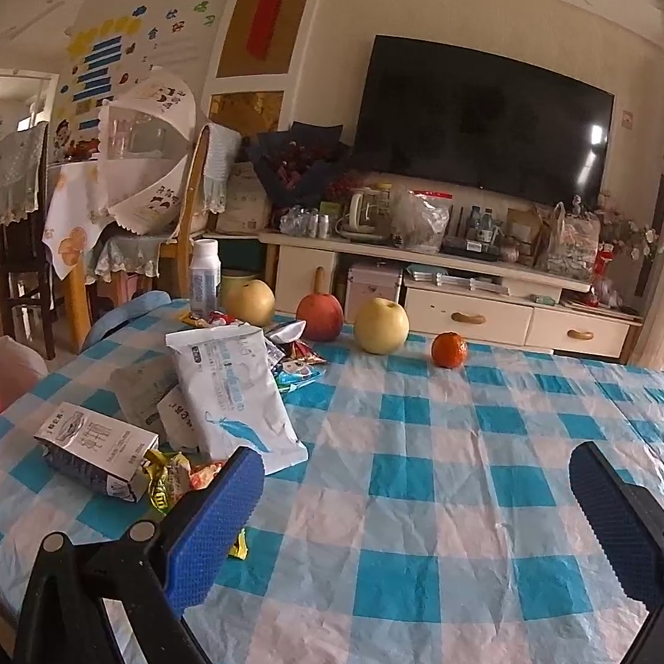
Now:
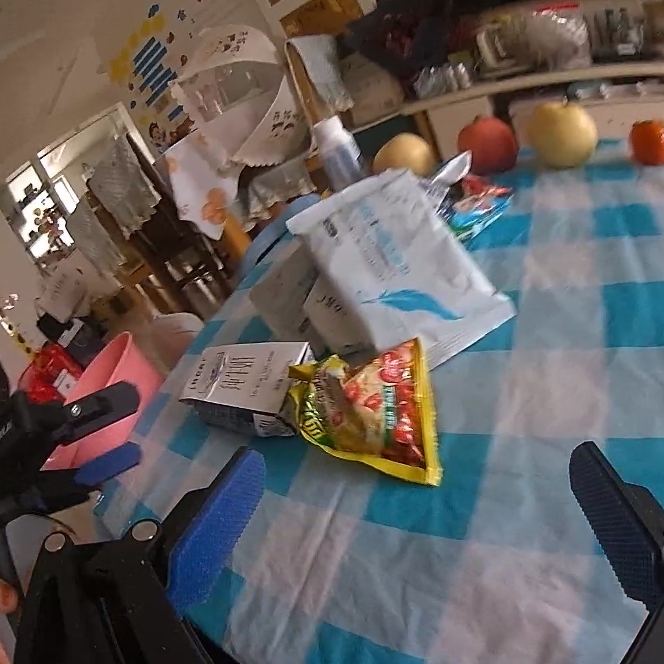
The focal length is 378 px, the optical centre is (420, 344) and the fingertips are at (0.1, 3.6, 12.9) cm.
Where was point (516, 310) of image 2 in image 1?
[309, 456]
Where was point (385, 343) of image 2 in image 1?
[217, 455]
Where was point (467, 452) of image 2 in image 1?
[265, 542]
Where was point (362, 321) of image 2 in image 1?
[203, 434]
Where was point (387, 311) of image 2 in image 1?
[223, 433]
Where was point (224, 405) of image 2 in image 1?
[82, 459]
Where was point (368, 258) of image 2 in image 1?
[218, 389]
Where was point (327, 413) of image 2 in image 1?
[173, 491]
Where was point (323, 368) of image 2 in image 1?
[176, 460]
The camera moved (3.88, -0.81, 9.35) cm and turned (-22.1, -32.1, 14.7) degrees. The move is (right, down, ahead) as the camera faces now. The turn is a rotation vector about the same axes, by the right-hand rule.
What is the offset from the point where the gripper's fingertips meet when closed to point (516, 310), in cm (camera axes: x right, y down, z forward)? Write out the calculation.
Same point in image 1: (309, 456)
Lens distortion: too large to triangulate
Depth ≈ 24.3 cm
Right of the camera ≈ 6.4 cm
Down from the camera ≈ -2.2 cm
Offset = (right, down, depth) − fingertips = (6.4, -2.2, 24.3) − (0.1, 3.6, 12.9) = (6.3, -5.8, 11.4) cm
Between the fingers? no
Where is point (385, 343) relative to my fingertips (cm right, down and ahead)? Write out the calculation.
Same point in image 1: (217, 455)
Lens distortion: too large to triangulate
Depth ≈ 22.1 cm
Right of the camera = (x − centre x) × depth / focal length = (385 − 420) × 22.1 / 378 = -2.0 cm
Down from the camera = (y − centre y) × depth / focal length = (343 − 344) × 22.1 / 378 = -0.1 cm
Offset = (right, down, depth) − fingertips = (-2.0, -0.1, 22.1) − (0.1, 3.6, 12.9) = (-2.1, -3.7, 9.2) cm
Between the fingers? no
